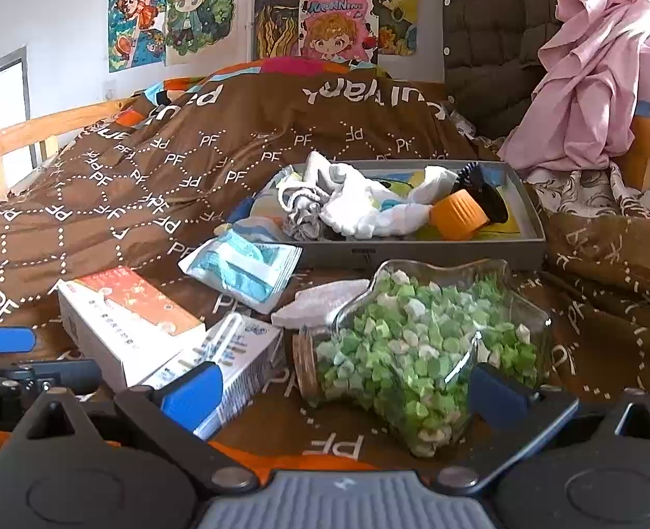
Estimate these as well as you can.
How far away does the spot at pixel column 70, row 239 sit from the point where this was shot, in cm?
The spot at pixel column 70, row 239 sits about 41 cm away.
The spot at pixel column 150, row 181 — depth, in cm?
I'd say 59 cm.
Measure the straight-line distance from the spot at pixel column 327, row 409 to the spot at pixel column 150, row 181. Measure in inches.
I get 20 in.
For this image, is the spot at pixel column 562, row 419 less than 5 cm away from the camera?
No
